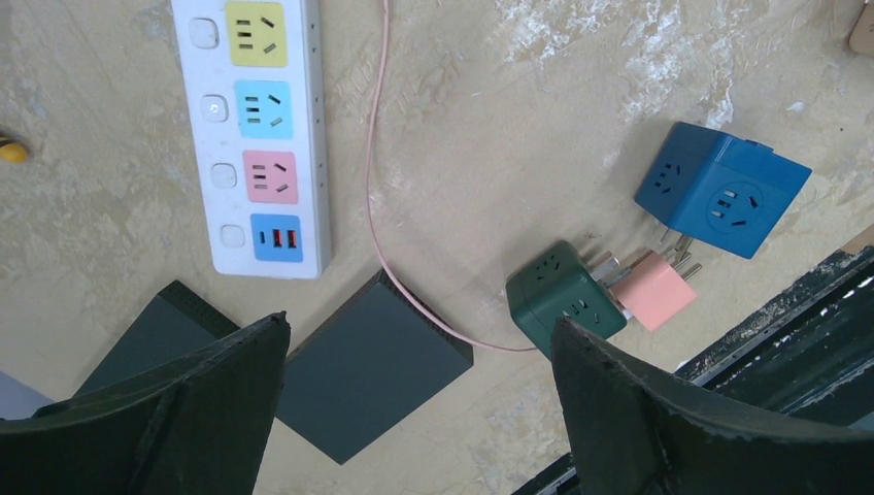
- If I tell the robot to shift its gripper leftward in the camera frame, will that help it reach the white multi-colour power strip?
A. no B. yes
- B
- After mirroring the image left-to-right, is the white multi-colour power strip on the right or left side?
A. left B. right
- B
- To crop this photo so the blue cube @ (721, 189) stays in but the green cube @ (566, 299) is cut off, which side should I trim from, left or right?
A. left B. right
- A
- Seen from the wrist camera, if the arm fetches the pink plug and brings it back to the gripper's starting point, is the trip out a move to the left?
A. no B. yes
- A
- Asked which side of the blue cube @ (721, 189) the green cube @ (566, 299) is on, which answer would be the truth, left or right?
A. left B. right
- A
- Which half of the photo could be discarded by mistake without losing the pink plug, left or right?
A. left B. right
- A
